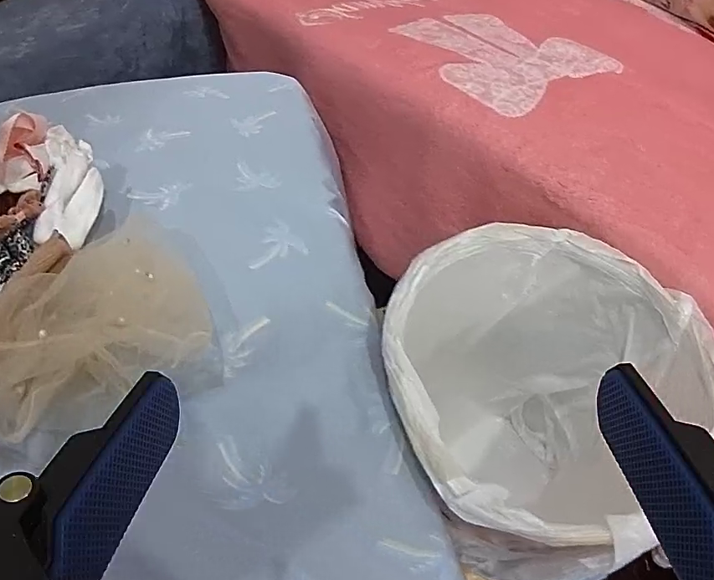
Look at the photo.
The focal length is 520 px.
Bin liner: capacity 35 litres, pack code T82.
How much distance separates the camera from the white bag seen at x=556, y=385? 18.9 inches
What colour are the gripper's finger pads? Dark blue
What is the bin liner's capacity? The bin liner's capacity is 35 litres.
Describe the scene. A gripper with two fingers is held above a padded surface with a light blue cover, where some sheer beige fabric and other cloth items lie on the left. To the right is a round bin lined with a white plastic bag. Behind it, a pink blanket with a pale bow design covers another piece of furniture.
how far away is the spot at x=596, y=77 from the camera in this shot 21.1 inches
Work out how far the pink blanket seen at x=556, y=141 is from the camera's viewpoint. 17.3 inches
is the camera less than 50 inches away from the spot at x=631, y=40 Yes
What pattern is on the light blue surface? White palm trees
